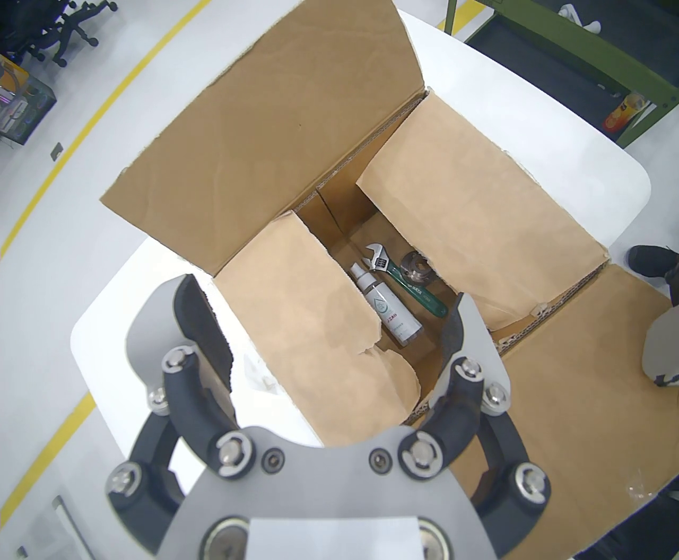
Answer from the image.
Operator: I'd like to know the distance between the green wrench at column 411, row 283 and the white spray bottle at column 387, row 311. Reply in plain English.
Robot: Around 0.060 m, point to point.
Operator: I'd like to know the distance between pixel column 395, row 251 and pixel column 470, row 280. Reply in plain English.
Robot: Around 0.158 m, point to point.
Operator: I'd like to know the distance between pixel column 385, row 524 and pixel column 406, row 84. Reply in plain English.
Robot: Around 0.338 m, point to point.
